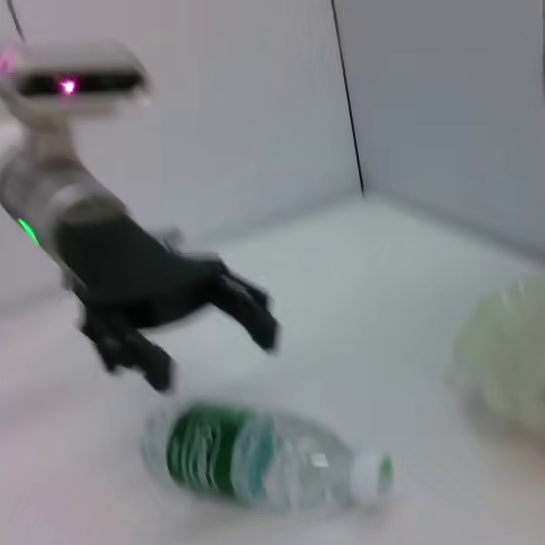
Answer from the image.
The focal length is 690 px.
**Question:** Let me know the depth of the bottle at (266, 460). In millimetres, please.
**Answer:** The depth is 448 millimetres.

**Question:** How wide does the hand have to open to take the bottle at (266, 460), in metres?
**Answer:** That'd be about 0.062 metres.

